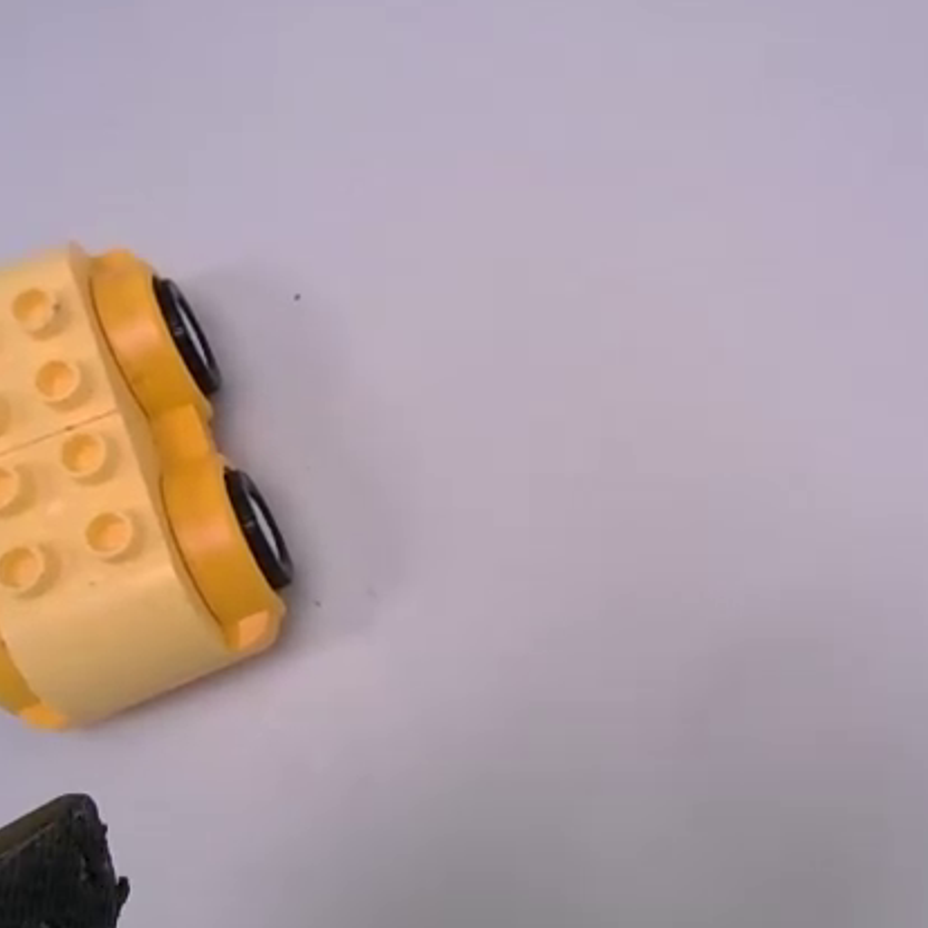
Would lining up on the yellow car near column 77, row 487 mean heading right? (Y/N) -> N
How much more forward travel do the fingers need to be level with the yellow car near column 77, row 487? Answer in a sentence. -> The approach-axis offset between the TCP and the yellow car near column 77, row 487 is 73 millimeters.
